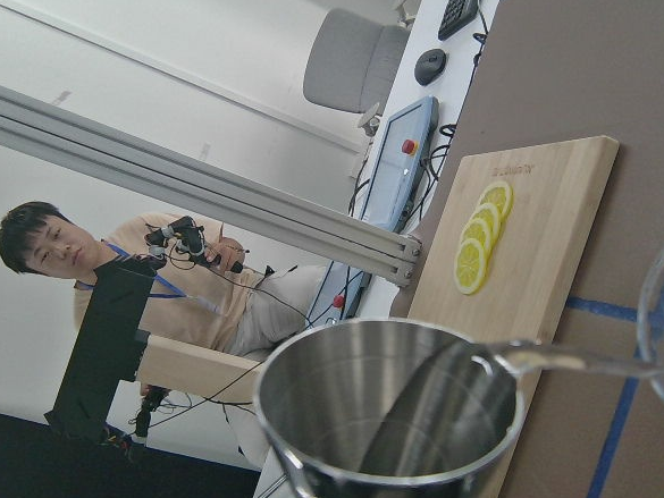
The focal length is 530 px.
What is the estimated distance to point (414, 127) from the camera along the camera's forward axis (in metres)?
1.107

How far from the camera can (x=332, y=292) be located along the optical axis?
1251 millimetres

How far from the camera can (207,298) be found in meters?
1.748

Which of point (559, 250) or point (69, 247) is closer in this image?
point (559, 250)

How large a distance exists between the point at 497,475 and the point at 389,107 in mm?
1119

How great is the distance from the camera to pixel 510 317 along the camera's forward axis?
1.570 ft

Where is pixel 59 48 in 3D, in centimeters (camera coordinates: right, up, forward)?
(-119.8, 88.5, 232.7)

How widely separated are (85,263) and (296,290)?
698 mm

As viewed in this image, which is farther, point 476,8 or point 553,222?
point 476,8

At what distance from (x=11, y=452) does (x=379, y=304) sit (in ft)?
6.682

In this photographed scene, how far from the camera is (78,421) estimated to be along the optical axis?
1214 millimetres

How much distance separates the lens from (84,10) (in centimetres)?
234.8

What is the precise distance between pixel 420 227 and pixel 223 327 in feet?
3.782

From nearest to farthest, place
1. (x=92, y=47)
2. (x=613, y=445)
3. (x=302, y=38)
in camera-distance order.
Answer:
(x=613, y=445) → (x=92, y=47) → (x=302, y=38)

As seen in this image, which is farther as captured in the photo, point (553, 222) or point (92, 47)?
point (92, 47)

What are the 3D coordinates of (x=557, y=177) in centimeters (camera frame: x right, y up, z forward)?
(20.5, 6.5, 48.0)

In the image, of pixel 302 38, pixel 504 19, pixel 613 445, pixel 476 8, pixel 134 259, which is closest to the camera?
pixel 613 445

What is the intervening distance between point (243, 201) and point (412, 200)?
485 millimetres

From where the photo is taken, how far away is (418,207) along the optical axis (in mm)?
1025

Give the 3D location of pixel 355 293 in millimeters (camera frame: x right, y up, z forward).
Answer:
(51, -95, 1136)

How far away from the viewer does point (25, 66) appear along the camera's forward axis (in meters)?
2.294

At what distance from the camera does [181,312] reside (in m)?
1.727

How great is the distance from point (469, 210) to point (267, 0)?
233.0 centimetres
